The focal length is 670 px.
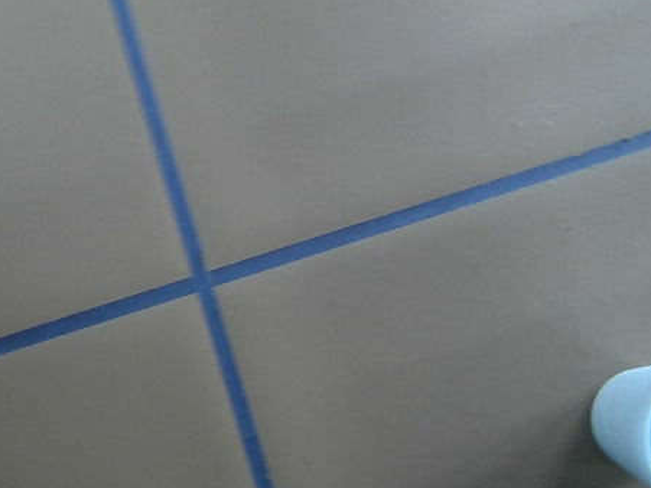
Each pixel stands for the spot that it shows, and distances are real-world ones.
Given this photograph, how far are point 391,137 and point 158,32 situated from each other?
0.15m

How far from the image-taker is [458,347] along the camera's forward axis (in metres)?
0.39

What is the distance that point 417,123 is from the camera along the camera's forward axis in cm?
41.1

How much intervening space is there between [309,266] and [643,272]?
196mm

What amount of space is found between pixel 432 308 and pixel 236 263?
11.8cm

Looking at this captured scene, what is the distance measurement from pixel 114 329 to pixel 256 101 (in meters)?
0.16

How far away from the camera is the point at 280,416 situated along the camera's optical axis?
38.3cm

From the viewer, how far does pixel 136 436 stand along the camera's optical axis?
1.237ft

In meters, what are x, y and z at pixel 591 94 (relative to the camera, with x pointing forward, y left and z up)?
(0.418, -0.159, 0.089)

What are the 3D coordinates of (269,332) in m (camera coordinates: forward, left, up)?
(0.389, 0.033, -0.052)

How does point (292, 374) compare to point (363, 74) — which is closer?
point (292, 374)

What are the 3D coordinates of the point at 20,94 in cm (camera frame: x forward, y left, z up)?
(40.2, 18.3, 9.0)

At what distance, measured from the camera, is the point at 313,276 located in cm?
39.5

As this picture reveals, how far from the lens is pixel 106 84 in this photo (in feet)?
1.33

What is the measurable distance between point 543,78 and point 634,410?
20.1 centimetres

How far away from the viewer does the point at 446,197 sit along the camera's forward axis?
40.6cm

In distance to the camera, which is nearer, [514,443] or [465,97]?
[514,443]

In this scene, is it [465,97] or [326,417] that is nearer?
[326,417]

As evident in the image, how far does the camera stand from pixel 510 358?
0.39 meters

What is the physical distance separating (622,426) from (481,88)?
20.7cm

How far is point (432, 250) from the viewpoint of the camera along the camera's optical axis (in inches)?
15.78
